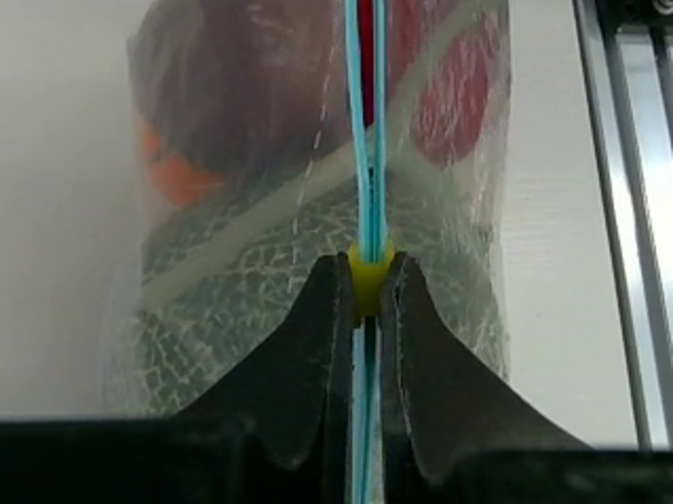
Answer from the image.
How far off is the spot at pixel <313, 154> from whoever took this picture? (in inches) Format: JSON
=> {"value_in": 7.7}
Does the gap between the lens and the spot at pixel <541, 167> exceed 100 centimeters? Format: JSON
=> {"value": false}
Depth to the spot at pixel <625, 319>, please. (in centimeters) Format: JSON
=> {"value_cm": 39.8}
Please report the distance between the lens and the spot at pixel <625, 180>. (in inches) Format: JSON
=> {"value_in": 16.5}
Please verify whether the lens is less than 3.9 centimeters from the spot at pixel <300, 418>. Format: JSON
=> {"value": false}
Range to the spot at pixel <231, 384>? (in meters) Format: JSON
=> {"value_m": 0.091}
